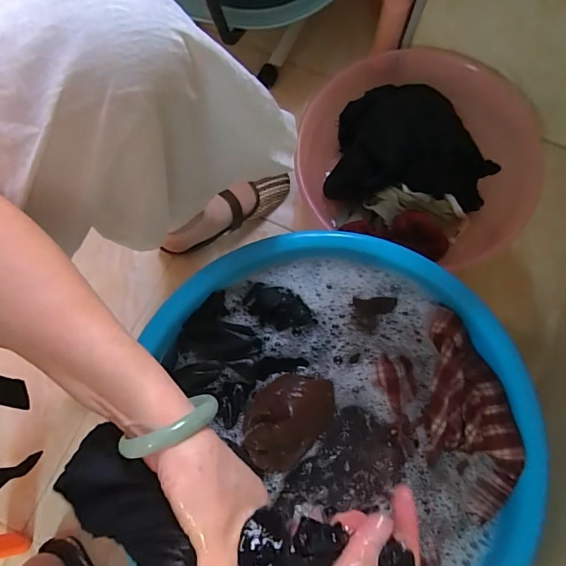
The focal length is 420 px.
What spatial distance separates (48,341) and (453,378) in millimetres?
414

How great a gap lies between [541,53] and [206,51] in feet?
1.90

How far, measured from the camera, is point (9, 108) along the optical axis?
25.2 cm

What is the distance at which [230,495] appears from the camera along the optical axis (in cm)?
26.3

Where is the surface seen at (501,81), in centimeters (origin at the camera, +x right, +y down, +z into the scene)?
(34.7, -32.1, 67.5)

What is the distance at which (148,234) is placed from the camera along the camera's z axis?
1.252 feet

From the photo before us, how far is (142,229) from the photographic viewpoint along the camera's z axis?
1.219ft

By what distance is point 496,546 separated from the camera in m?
0.48

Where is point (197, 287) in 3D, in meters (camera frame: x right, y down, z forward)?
(-0.109, 0.006, 0.544)

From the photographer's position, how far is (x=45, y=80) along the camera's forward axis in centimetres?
24.6

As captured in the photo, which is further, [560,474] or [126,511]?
[560,474]

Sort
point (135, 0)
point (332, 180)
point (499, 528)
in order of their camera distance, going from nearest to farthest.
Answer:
1. point (135, 0)
2. point (499, 528)
3. point (332, 180)

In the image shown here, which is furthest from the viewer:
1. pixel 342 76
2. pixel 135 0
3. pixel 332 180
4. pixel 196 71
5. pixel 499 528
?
pixel 332 180

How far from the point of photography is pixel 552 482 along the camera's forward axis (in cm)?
52.0

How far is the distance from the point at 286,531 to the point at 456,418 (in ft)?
0.98

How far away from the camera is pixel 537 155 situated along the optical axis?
0.75 metres

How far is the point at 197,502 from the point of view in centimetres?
25.5

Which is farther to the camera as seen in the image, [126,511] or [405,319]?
[405,319]

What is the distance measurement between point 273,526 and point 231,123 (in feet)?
1.01

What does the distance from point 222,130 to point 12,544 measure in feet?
2.11

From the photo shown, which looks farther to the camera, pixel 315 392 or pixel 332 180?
pixel 332 180

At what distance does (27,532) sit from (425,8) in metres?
0.97

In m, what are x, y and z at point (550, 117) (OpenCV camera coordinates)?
(0.440, -0.273, 0.699)
